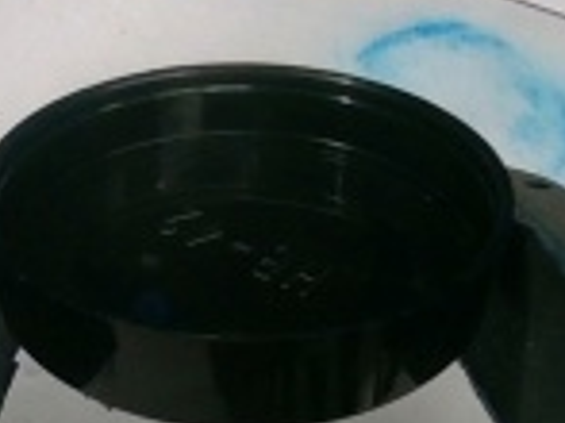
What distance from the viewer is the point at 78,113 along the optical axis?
0.091 m

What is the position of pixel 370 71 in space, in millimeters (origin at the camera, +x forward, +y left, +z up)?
(181, -18, 29)

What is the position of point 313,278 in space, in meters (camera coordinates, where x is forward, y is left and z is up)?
(0.089, -0.003, -0.007)

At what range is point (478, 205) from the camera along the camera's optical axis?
8.8 centimetres

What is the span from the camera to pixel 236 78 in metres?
0.098

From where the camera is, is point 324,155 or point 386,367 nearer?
point 386,367

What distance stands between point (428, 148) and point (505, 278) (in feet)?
0.055

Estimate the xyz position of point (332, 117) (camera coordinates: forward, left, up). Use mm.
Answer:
(98, -5, 11)

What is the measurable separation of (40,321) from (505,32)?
0.459ft

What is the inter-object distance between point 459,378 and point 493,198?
62 millimetres

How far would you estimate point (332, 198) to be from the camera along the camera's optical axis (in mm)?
97

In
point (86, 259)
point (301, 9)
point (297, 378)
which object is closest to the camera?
point (297, 378)

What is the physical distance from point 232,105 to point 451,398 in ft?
0.224

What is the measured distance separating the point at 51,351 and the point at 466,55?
13.1cm

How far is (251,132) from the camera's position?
0.325 ft

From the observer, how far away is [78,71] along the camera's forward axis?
0.603 ft

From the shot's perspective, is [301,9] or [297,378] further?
[301,9]

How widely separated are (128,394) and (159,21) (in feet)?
0.447

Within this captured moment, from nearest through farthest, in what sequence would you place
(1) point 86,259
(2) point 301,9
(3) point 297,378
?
(3) point 297,378 → (1) point 86,259 → (2) point 301,9

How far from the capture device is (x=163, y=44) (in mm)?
188

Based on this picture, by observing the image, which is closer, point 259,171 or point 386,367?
point 386,367

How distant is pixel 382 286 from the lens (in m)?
0.088

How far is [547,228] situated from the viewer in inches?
3.31
